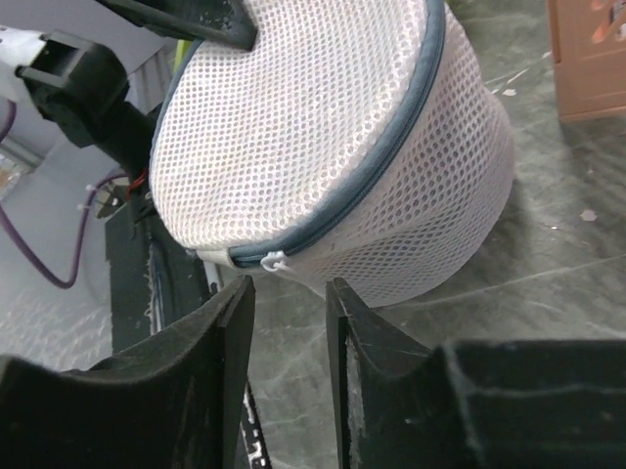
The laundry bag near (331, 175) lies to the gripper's right.
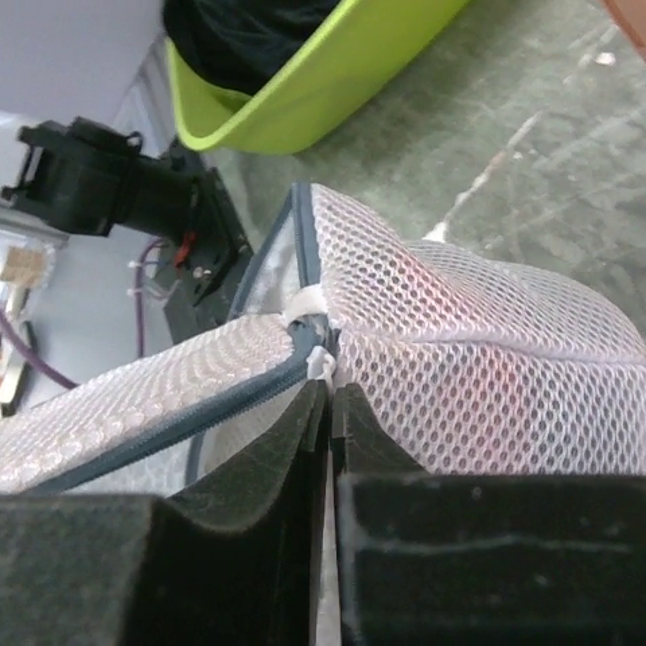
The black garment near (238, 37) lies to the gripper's left.
